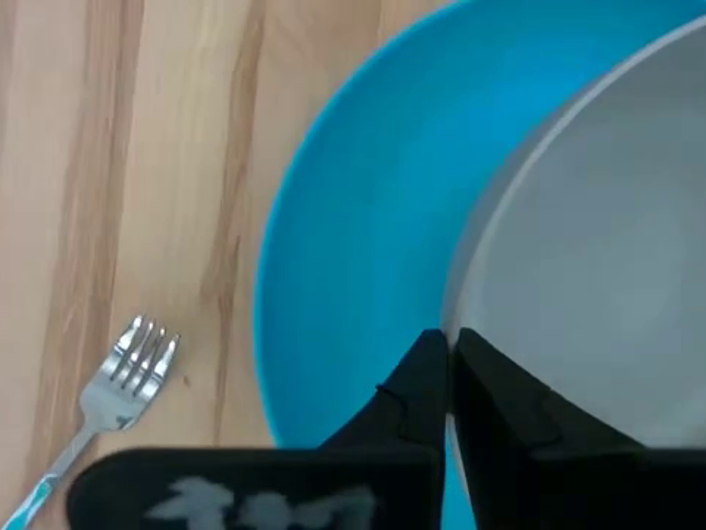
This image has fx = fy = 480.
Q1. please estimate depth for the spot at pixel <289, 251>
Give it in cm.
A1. Maybe 16.4cm.

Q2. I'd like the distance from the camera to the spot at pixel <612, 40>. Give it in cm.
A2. Depth: 17.6cm.

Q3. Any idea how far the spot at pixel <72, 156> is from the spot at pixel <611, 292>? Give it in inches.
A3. My estimate is 8.1in.

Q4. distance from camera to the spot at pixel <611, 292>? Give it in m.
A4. Estimated at 0.151m.

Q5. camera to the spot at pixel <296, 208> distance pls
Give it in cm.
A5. I'd estimate 16.3cm.

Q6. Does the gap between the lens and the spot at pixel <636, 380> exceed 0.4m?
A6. no

